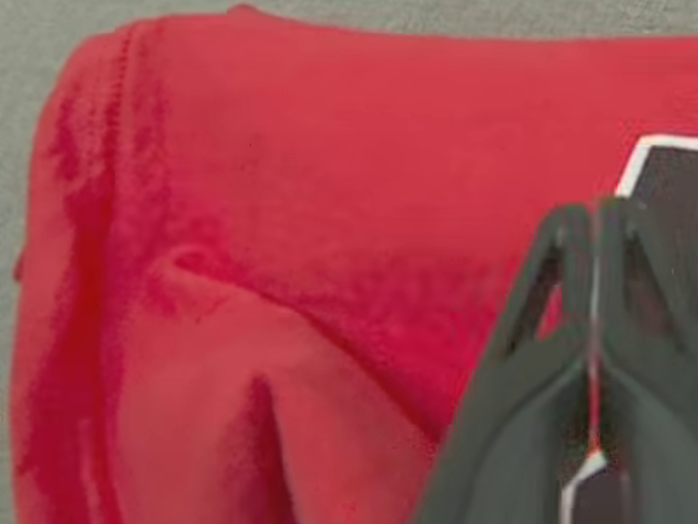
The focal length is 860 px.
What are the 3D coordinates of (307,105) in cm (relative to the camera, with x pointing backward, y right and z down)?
(-17.6, -0.8, -3.1)

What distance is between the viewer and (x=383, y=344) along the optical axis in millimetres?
152

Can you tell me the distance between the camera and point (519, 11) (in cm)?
21.3

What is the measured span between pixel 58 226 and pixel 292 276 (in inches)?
2.34

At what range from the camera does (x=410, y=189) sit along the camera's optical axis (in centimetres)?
15.5

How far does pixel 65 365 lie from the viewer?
18.9 cm

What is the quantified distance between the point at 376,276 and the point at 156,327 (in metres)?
0.047

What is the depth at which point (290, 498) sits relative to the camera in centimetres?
13.9

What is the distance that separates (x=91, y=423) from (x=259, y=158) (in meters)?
0.059

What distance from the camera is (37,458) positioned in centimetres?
18.3

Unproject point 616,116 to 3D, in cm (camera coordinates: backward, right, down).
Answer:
(-14.0, 4.5, -2.4)

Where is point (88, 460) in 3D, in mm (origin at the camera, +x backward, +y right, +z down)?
(-181, -46, 36)

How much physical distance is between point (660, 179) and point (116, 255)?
0.383 ft

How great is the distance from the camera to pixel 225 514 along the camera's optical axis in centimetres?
14.1

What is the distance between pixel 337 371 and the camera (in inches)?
5.67

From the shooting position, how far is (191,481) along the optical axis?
0.146 metres

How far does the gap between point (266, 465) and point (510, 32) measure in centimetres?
12.4
